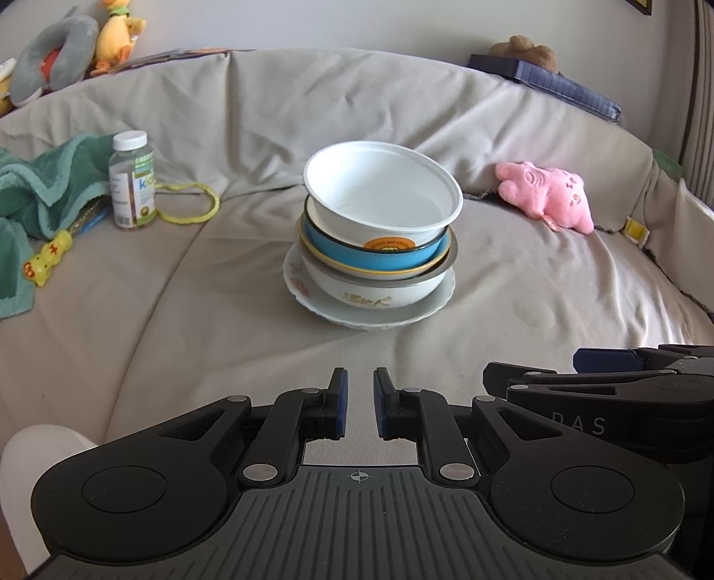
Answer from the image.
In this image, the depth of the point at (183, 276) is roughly 15.9 inches.
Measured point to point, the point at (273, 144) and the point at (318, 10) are 16.4 inches apart.
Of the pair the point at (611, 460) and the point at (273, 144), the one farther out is the point at (273, 144).
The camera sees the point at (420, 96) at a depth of 22.1 inches.
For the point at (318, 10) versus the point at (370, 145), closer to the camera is the point at (370, 145).
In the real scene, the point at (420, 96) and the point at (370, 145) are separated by 13.6 inches, point to point.
